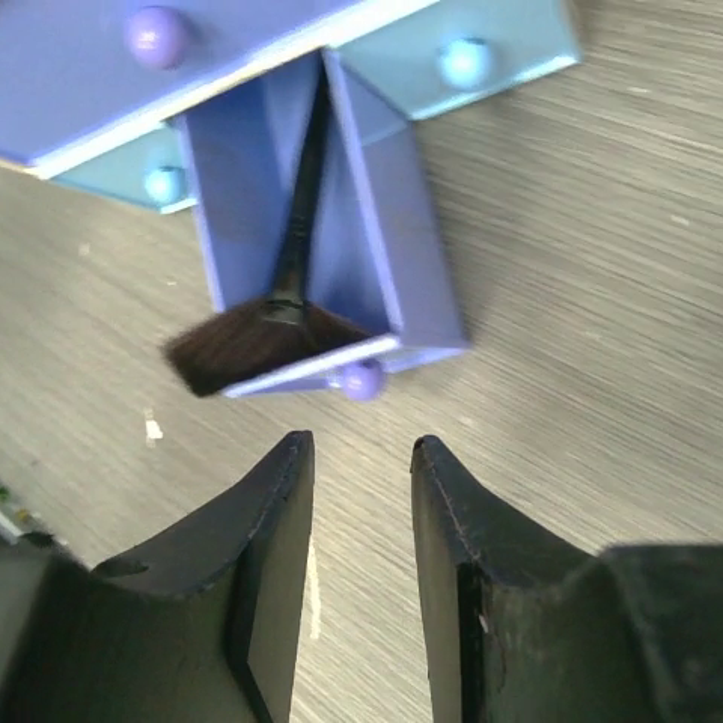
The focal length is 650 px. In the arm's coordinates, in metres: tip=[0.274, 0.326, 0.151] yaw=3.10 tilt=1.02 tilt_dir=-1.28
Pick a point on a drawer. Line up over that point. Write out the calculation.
Drawer: pixel (359, 289)
Spot straight below the gripper: (515, 432)
Error right in the image ≈ -0.072 m
Error up in the image ≈ 0.065 m
Image right, in the arm's axes = (cos(yaw), sin(yaw)) = (cos(3.10), sin(3.10)) = (-0.999, 0.042)
Image up, in the arm's axes = (-sin(yaw), cos(yaw)) = (-0.042, -0.999)
Move = error right · image right + error up · image up = -0.072 · (-0.999, 0.042) + 0.065 · (-0.042, -0.999) = (0.069, -0.068) m
New position = tip + move = (0.274, 0.326) + (0.069, -0.068) = (0.343, 0.258) m
Length of the move = √(0.069² + (-0.068)²) = 0.097 m
Lined up to begin with (within 0.02 m)? 0.097 ≥ 0.02, so no
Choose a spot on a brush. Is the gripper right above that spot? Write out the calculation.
Brush: pixel (274, 330)
Spot straight below the gripper: (515, 432)
Error right in the image ≈ -0.074 m
Error up in the image ≈ 0.039 m
Image right, in the arm's axes = (cos(yaw), sin(yaw)) = (cos(3.10), sin(3.10)) = (-0.999, 0.042)
Image up, in the arm's axes = (-sin(yaw), cos(yaw)) = (-0.042, -0.999)
Move = error right · image right + error up · image up = -0.074 · (-0.999, 0.042) + 0.039 · (-0.042, -0.999) = (0.072, -0.042) m
New position = tip + move = (0.274, 0.326) + (0.072, -0.042) = (0.346, 0.284) m
Length of the move = √(0.072² + (-0.042)²) = 0.083 m
Lined up (within 0.02 m)? 0.083 ≥ 0.02, so no
